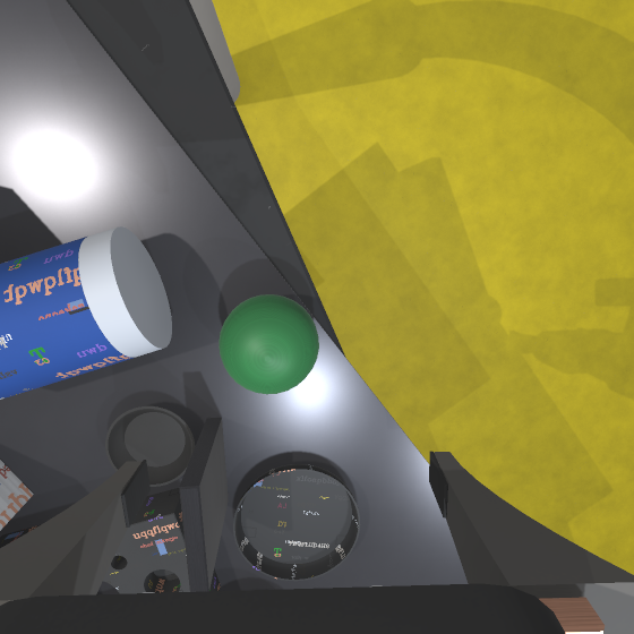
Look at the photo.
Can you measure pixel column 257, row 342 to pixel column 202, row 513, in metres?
~0.08 metres

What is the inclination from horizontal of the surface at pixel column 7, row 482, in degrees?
~90 degrees

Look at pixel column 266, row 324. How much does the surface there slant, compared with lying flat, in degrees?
~37 degrees

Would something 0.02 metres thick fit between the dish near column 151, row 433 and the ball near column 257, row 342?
yep

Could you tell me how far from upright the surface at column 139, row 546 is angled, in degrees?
~90 degrees

